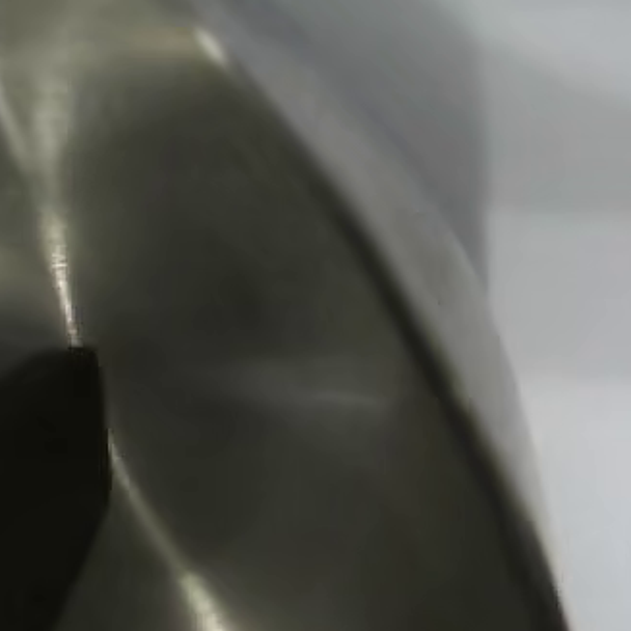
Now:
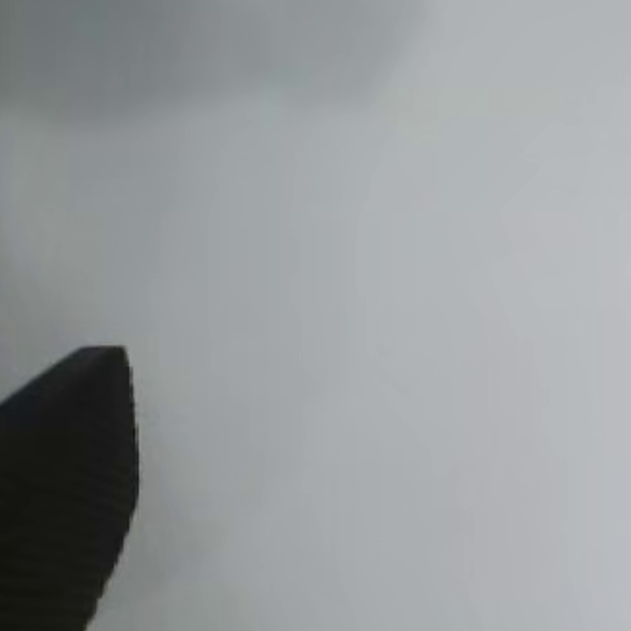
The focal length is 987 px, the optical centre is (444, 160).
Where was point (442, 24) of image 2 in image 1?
out of view
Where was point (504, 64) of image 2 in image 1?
out of view
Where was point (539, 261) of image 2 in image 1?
out of view
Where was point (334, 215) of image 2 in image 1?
out of view
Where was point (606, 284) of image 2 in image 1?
out of view
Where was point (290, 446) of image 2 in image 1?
out of view
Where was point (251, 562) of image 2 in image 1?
out of view
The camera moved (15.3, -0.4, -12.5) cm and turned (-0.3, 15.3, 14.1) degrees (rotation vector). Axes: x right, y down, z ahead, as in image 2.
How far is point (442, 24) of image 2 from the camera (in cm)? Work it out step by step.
Same point in image 1: out of view, so can't triangulate
Depth ≈ 29.7 cm
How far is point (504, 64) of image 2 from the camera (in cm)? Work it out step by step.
Same point in image 1: out of view, so can't triangulate
Depth ≈ 30.0 cm
